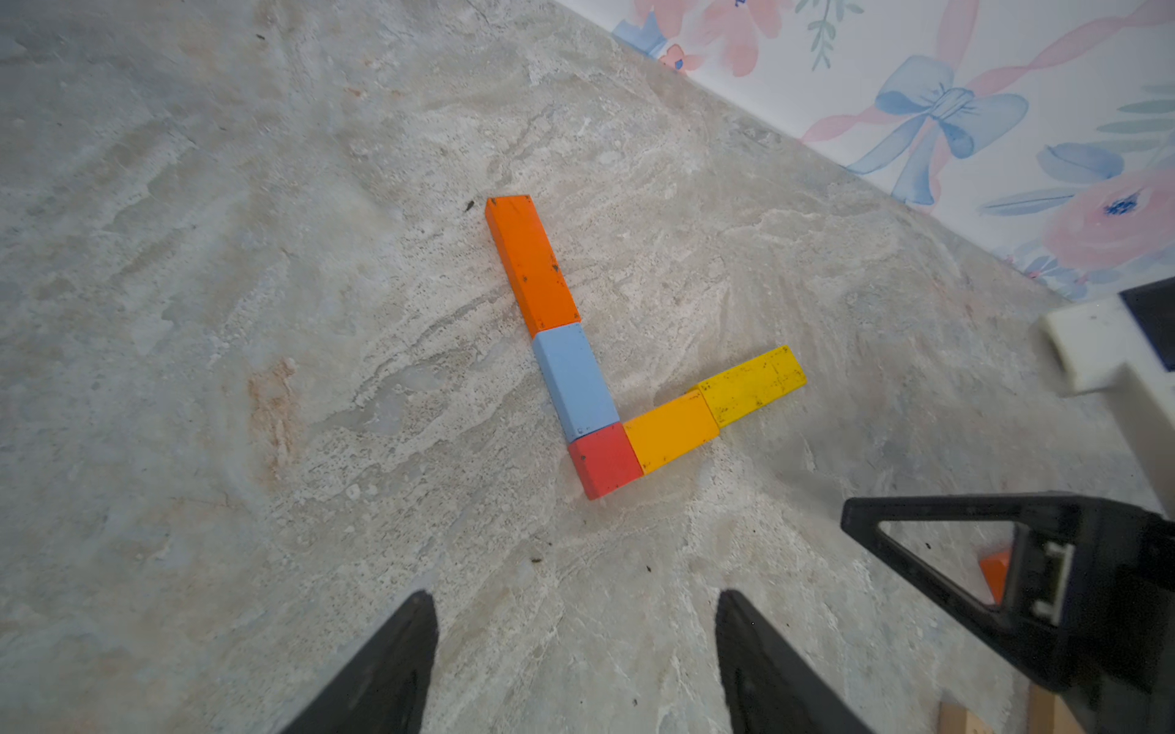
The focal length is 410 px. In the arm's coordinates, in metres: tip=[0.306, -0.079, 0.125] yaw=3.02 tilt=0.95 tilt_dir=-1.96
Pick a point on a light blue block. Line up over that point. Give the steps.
Light blue block: at (569, 365)
Going straight down, the gripper lands at: (497, 592)
Gap right in the image ≈ 0.028 m
Gap up in the image ≈ 0.106 m
Image right, in the arm's axes = (cos(yaw), sin(yaw)) = (cos(3.02), sin(3.02)) = (-0.993, 0.121)
Image up, in the arm's axes = (-sin(yaw), cos(yaw)) = (-0.121, -0.993)
Move = gap right * image right + gap up * image up = 0.028 * (-0.993, 0.121) + 0.106 * (-0.121, -0.993) = (-0.041, -0.102) m
Goal = tip + move = (0.306, -0.079) + (-0.041, -0.102) = (0.265, -0.181) m
Length of the move = sqrt((-0.041)^2 + (-0.102)^2) = 0.110 m
Lined up already (within 0.02 m)? 0.110 >= 0.02, so no
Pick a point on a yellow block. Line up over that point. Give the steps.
Yellow block: at (675, 426)
Going straight down, the gripper lands at: (497, 592)
Gap right in the image ≈ 0.094 m
Gap up in the image ≈ 0.080 m
Image right, in the arm's axes = (cos(yaw), sin(yaw)) = (cos(3.02), sin(3.02)) = (-0.993, 0.121)
Image up, in the arm's axes = (-sin(yaw), cos(yaw)) = (-0.121, -0.993)
Move = gap right * image right + gap up * image up = 0.094 * (-0.993, 0.121) + 0.080 * (-0.121, -0.993) = (-0.103, -0.068) m
Goal = tip + move = (0.306, -0.079) + (-0.103, -0.068) = (0.203, -0.147) m
Length of the move = sqrt((-0.103)^2 + (-0.068)^2) = 0.123 m
Lined up already (within 0.02 m)? 0.123 >= 0.02, so no
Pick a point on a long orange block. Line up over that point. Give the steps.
Long orange block: at (516, 227)
Going straight down, the gripper lands at: (497, 592)
Gap right in the image ≈ -0.007 m, after correcting for the viewing angle (in raw pixels, the point is right of the landing spot)
Gap up in the image ≈ 0.187 m
Image right, in the arm's axes = (cos(yaw), sin(yaw)) = (cos(3.02), sin(3.02)) = (-0.993, 0.121)
Image up, in the arm's axes = (-sin(yaw), cos(yaw)) = (-0.121, -0.993)
Move = gap right * image right + gap up * image up = -0.007 * (-0.993, 0.121) + 0.187 * (-0.121, -0.993) = (-0.016, -0.187) m
Goal = tip + move = (0.306, -0.079) + (-0.016, -0.187) = (0.290, -0.266) m
Length of the move = sqrt((-0.016)^2 + (-0.187)^2) = 0.188 m
Lined up already (within 0.02 m)? 0.188 >= 0.02, so no
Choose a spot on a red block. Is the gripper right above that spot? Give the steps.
Red block: at (606, 462)
Going straight down, the gripper lands at: (497, 592)
Gap right in the image ≈ 0.051 m
Gap up in the image ≈ 0.057 m
Image right, in the arm's axes = (cos(yaw), sin(yaw)) = (cos(3.02), sin(3.02)) = (-0.993, 0.121)
Image up, in the arm's axes = (-sin(yaw), cos(yaw)) = (-0.121, -0.993)
Move = gap right * image right + gap up * image up = 0.051 * (-0.993, 0.121) + 0.057 * (-0.121, -0.993) = (-0.058, -0.050) m
Goal = tip + move = (0.306, -0.079) + (-0.058, -0.050) = (0.248, -0.129) m
Length of the move = sqrt((-0.058)^2 + (-0.050)^2) = 0.077 m
Lined up (within 0.02 m)? 0.077 >= 0.02, so no
